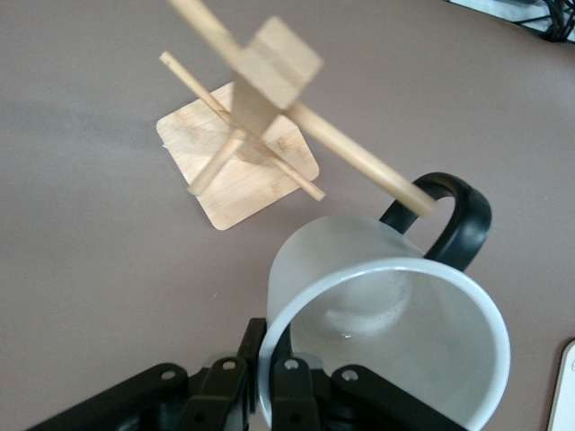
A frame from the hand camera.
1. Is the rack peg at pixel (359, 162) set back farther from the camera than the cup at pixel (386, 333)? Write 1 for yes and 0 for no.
0
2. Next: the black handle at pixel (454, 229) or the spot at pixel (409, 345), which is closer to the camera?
the black handle at pixel (454, 229)
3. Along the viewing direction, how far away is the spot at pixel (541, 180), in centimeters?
54.9 cm
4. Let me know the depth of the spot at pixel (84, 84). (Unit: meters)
0.420 m
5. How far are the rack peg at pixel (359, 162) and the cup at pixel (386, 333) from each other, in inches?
4.4 in
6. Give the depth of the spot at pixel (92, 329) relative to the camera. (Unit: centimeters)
44.9 cm
